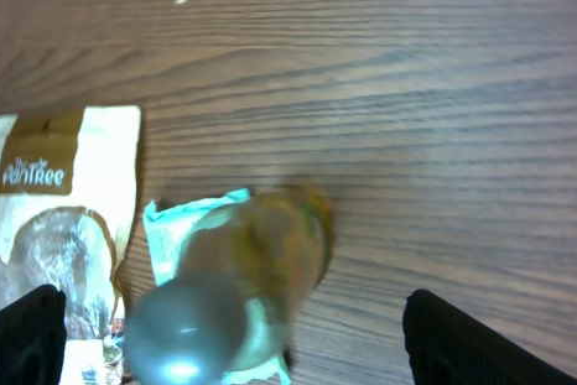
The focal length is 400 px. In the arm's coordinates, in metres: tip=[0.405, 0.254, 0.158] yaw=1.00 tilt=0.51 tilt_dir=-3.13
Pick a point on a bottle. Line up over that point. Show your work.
Bottle: at (209, 323)
Where the gripper would land: (324, 217)
Error right in the image ≈ -0.011 m
Error up in the image ≈ -0.007 m
Image right, in the arm's axes = (cos(yaw), sin(yaw)) = (cos(1.00), sin(1.00)) = (0.540, 0.841)
Image up, in the arm's axes = (-sin(yaw), cos(yaw)) = (-0.841, 0.540)
Move = error right · image right + error up · image up = -0.011 · (0.540, 0.841) + (-0.007) · (-0.841, 0.540) = (0.000, -0.013) m
New position = tip + move = (0.405, 0.254) + (0.000, -0.013) = (0.405, 0.241) m
Distance to move = √(0.000² + (-0.013)²) = 0.013 m
Lined up already (within 0.02 m)? 0.013 < 0.02, so yes
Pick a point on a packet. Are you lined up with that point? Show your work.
Packet: at (53, 165)
Where the gripper would land: (324, 217)
Error right in the image ≈ -0.188 m
Error up in the image ≈ 0.030 m
Image right, in the arm's axes = (cos(yaw), sin(yaw)) = (cos(1.00), sin(1.00)) = (0.540, 0.841)
Image up, in the arm's axes = (-sin(yaw), cos(yaw)) = (-0.841, 0.540)
Move = error right · image right + error up · image up = -0.188 · (0.540, 0.841) + 0.030 · (-0.841, 0.540) = (-0.127, -0.142) m
New position = tip + move = (0.405, 0.254) + (-0.127, -0.142) = (0.278, 0.112) m
Distance to move = √((-0.127)² + (-0.142)²) = 0.191 m
Lined up (within 0.02 m)? 0.191 ≥ 0.02, so no
